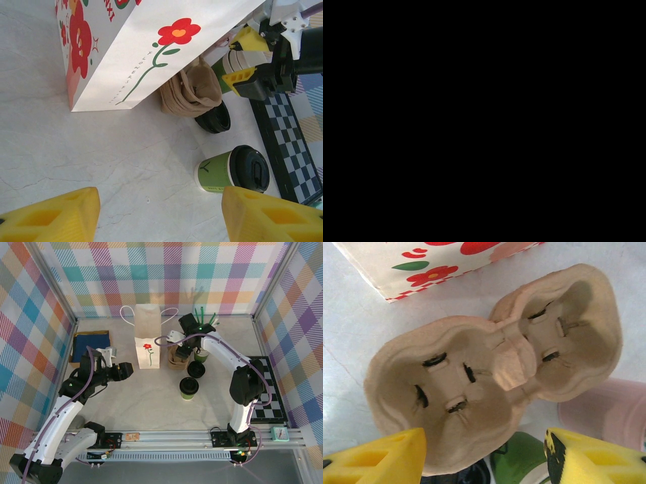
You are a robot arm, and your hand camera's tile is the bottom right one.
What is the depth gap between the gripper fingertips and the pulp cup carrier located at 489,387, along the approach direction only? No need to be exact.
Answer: about 3 inches
